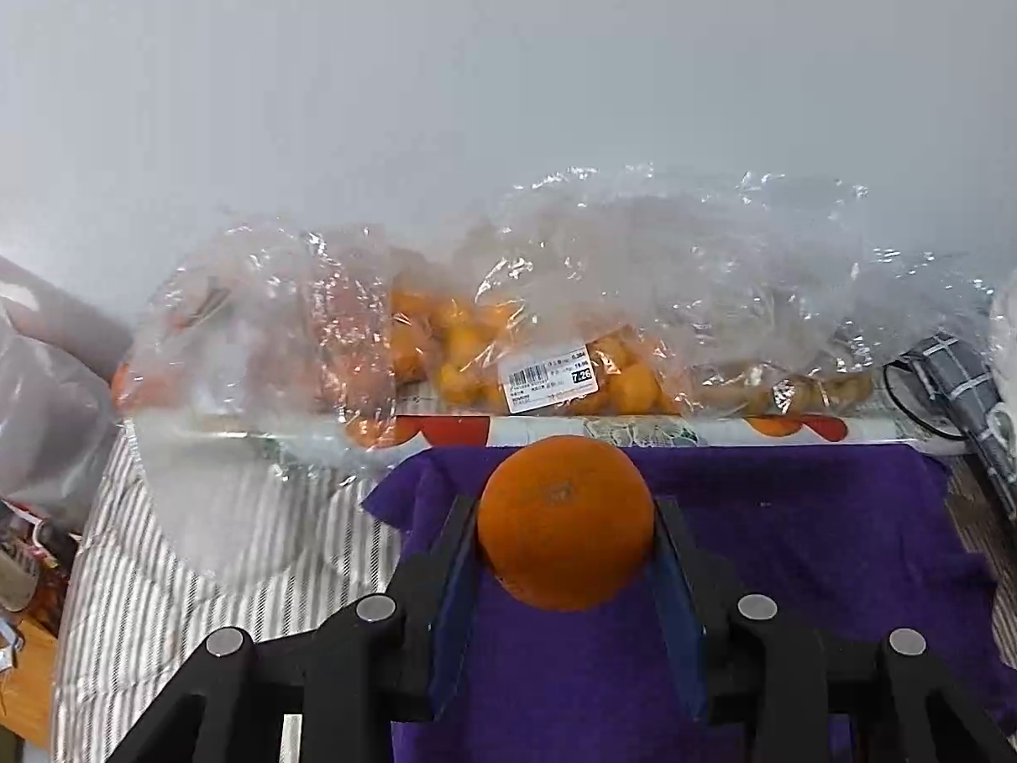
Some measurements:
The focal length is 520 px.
Q: I'm wondering whether the large orange near (565, 509) is less wide than 2 centimetres.
A: No
Q: Give an estimate of the distance between the large orange near (565, 509) and the purple terry cloth near (565, 756). Round it. Don't use digits.
A: Seventeen centimetres
